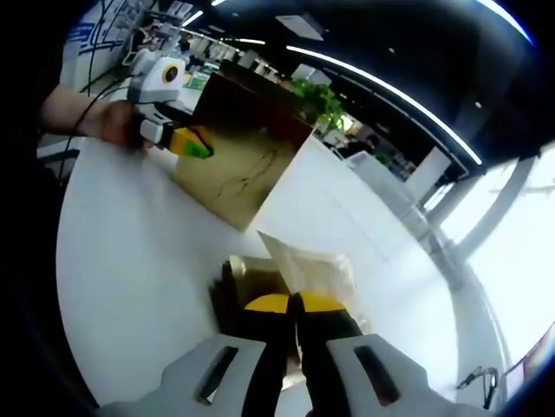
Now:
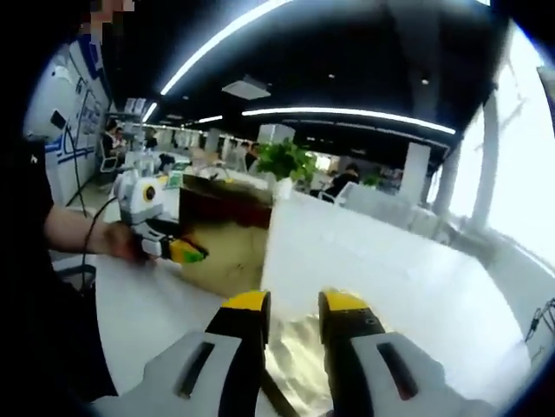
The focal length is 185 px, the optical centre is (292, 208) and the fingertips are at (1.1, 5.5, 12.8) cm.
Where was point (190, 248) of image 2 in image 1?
[196, 139]
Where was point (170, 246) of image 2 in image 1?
[174, 132]
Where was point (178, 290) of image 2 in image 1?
[163, 189]
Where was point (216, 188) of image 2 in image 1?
[255, 82]
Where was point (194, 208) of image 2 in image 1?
[219, 98]
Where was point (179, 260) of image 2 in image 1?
[177, 150]
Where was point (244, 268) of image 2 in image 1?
[248, 185]
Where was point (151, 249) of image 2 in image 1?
[149, 133]
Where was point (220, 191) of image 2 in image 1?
[259, 86]
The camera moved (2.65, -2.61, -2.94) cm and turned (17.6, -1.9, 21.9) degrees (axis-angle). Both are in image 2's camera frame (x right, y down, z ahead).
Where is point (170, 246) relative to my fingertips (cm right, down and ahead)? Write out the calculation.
In image 1: (174, 132)
Lens distortion: too large to triangulate
Depth ≈ 20.4 cm
Right of the camera ≈ -16.3 cm
Down from the camera ≈ 5.0 cm
From the fingertips = (right, down, depth) − fingertips = (-16.3, 5.0, 20.4) − (1.1, 5.5, 12.8) = (-17.4, -0.5, 7.6) cm
Between the fingers? no
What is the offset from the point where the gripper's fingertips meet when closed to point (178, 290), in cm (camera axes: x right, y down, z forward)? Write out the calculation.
In image 1: (163, 189)
Lens distortion: too large to triangulate
Depth ≈ 21.9 cm
Right of the camera ≈ -17.2 cm
Down from the camera ≈ 12.3 cm
From the fingertips = (right, down, depth) − fingertips = (-17.2, 12.3, 21.9) − (1.1, 5.5, 12.8) = (-18.3, 6.8, 9.1) cm
Between the fingers? no
